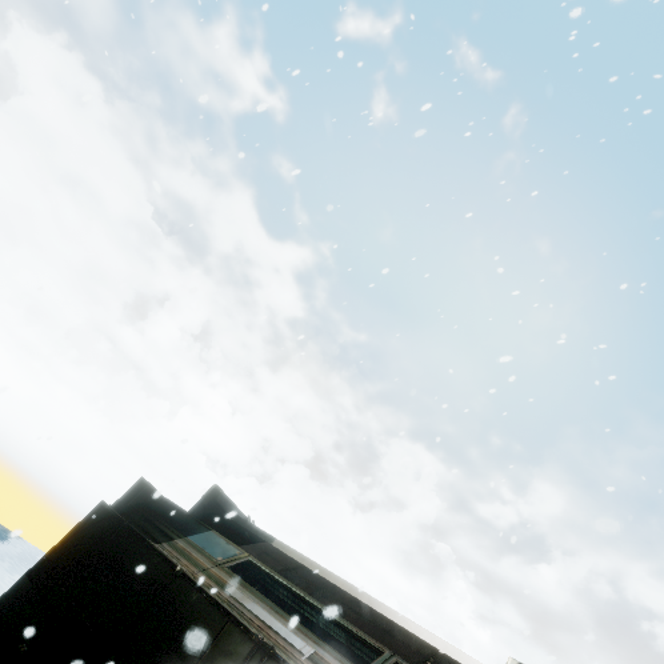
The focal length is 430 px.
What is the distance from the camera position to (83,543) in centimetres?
888

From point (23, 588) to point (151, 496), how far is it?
2.85 metres

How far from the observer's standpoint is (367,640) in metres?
6.19

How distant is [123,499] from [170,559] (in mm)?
3134

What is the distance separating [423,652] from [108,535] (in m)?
6.65

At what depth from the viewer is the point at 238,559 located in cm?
818

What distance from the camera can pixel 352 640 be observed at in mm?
10058

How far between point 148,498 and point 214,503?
6.45 feet

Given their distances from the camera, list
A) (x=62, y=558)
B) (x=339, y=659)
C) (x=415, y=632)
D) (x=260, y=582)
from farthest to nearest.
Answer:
(x=260, y=582)
(x=62, y=558)
(x=415, y=632)
(x=339, y=659)

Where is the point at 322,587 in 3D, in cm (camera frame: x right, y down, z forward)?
(-20, 559, 868)

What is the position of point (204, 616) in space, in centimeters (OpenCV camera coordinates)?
(-198, 453, 639)

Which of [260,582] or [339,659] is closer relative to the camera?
[339,659]

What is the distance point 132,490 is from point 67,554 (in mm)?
1772

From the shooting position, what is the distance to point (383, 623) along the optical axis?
7.68 metres

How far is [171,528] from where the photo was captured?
9174 mm

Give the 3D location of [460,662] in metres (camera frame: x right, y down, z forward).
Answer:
(2.33, 6.06, 7.02)

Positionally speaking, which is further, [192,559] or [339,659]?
[192,559]

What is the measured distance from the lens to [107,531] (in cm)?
889

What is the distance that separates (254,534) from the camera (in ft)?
35.9

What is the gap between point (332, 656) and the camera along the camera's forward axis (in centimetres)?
574

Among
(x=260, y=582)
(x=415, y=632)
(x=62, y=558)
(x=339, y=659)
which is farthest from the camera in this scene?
(x=260, y=582)

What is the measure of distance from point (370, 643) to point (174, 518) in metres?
5.33

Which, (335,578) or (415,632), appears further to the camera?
(335,578)
